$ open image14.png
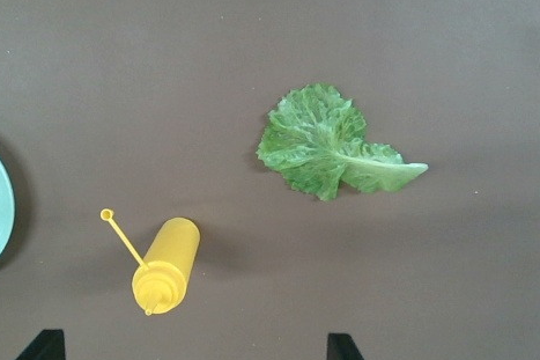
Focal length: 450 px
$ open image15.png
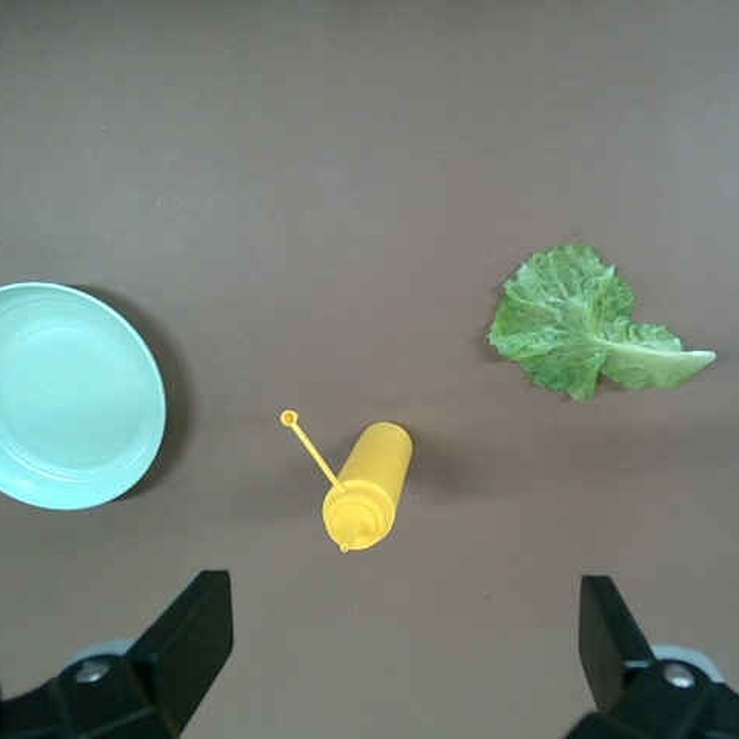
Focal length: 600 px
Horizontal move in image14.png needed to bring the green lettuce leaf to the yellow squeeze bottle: left.
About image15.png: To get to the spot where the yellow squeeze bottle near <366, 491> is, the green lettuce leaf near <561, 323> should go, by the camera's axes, 5.7 inches left, 4.6 inches down and 3.9 inches back.
